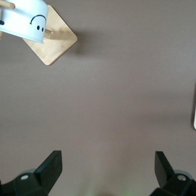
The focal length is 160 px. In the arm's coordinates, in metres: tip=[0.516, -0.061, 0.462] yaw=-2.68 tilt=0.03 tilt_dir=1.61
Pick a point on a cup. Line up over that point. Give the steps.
Cup: at (25, 20)
Spot straight below the gripper: (117, 101)
Error right in the picture ≈ -0.178 m
Error up in the picture ≈ 0.208 m
Picture right, in the arm's axes = (cos(yaw), sin(yaw)) = (cos(-2.68), sin(-2.68)) = (-0.895, -0.445)
Picture up, in the arm's axes = (-sin(yaw), cos(yaw)) = (0.445, -0.895)
Move = error right × picture right + error up × picture up = -0.178 × (-0.895, -0.445) + 0.208 × (0.445, -0.895) = (0.252, -0.107) m
New position = tip + move = (0.516, -0.061) + (0.252, -0.107) = (0.768, -0.168) m
Length of the move = √(0.252² + (-0.107)²) = 0.274 m
Lined up before the move (within 0.02 m)? 0.274 ≥ 0.02, so no
